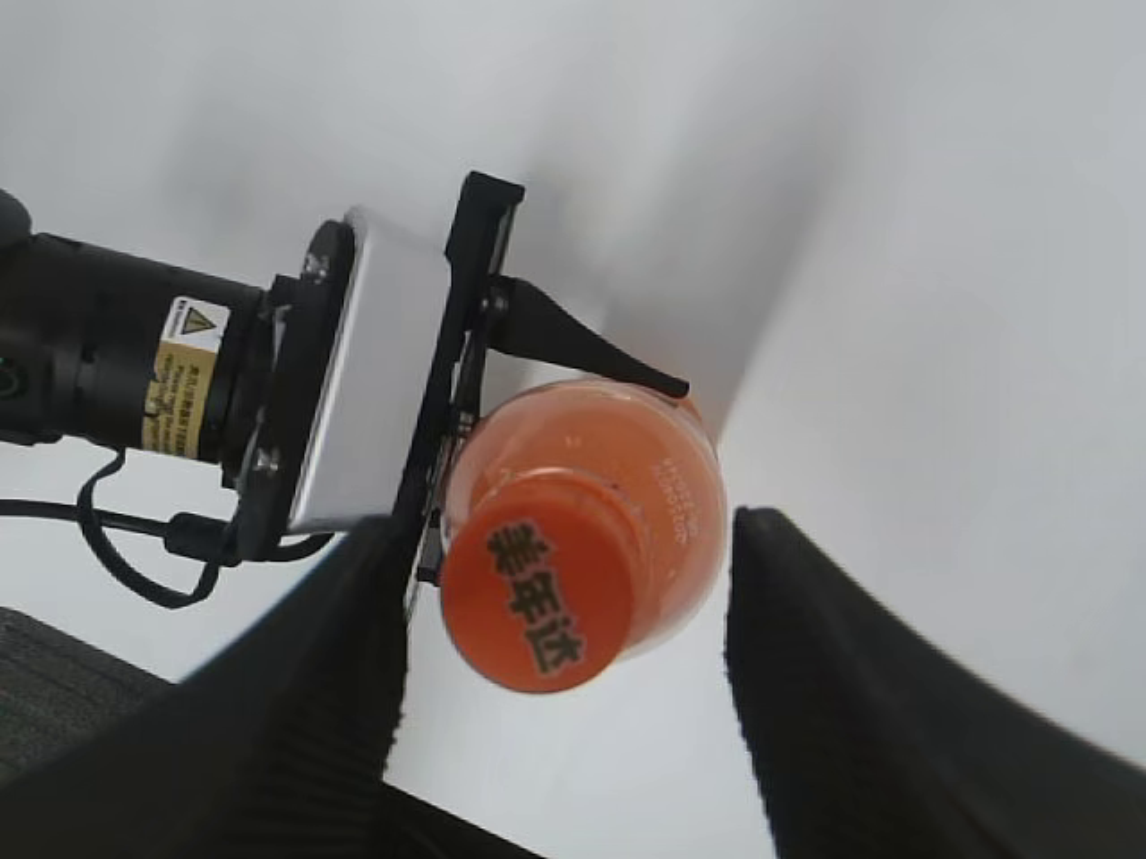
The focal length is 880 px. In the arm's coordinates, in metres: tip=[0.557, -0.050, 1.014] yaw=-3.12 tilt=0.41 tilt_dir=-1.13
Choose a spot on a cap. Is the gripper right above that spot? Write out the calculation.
Cap: pixel (541, 609)
Going straight down, the gripper lands at: (572, 574)
Error right in the image ≈ -0.004 m
Error up in the image ≈ -0.005 m
Image right, in the arm's axes = (cos(yaw), sin(yaw)) = (cos(-3.12), sin(-3.12)) = (-1.000, -0.022)
Image up, in the arm's axes = (-sin(yaw), cos(yaw)) = (0.022, -1.000)
Move = error right × image right + error up × image up = -0.004 × (-1.000, -0.022) + (-0.005) × (0.022, -1.000) = (0.004, 0.005) m
Target = tip + move = (0.557, -0.050) + (0.004, 0.005) = (0.561, -0.045) m
Distance to move = √(0.004² + 0.005²) = 0.006 m
Lined up (within 0.02 m)? 0.006 < 0.02, so yes
